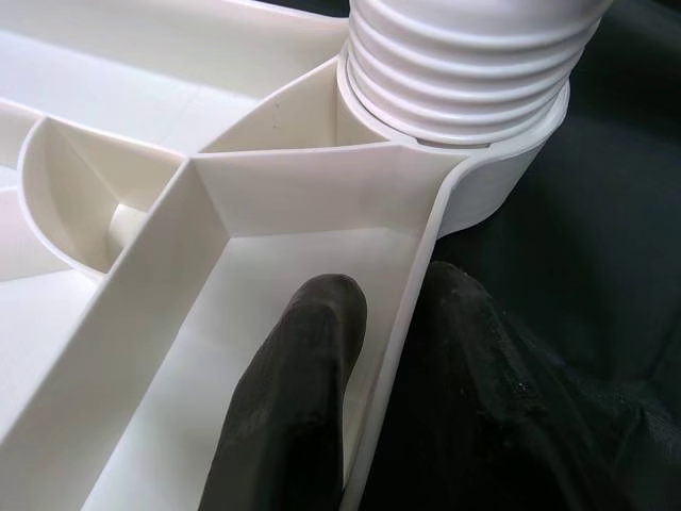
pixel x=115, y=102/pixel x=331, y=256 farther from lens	pixel x=115, y=102
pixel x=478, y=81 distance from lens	8.5cm
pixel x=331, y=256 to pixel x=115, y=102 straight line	12.9cm
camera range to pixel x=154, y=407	12.0cm
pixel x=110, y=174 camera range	14.6cm
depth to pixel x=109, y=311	10.3cm
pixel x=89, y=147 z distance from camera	13.8cm
